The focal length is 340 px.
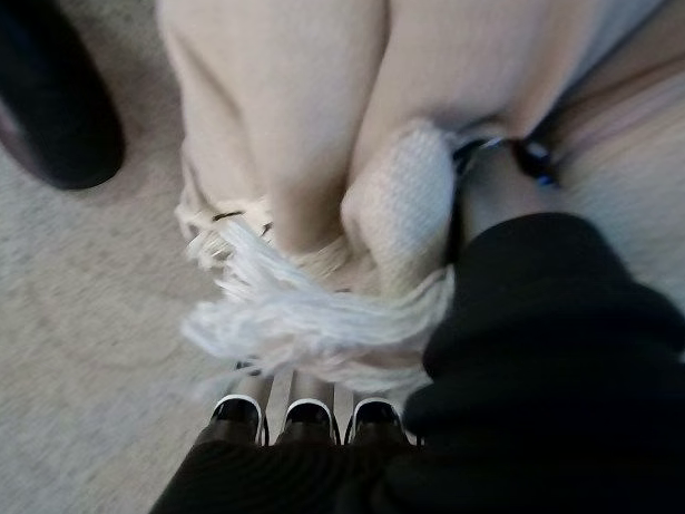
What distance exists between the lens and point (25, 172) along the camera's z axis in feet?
0.70

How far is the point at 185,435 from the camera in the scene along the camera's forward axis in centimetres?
24.6

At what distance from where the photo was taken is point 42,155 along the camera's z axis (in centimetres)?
20.2

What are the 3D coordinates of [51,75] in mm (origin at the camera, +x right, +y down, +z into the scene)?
(-164, -103, 195)

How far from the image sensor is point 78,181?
0.701ft

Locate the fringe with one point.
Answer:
[291,313]

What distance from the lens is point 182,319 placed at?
9.45 inches

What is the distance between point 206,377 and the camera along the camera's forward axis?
0.808 feet

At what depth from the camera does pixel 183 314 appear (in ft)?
0.79

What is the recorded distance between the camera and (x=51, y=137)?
200mm
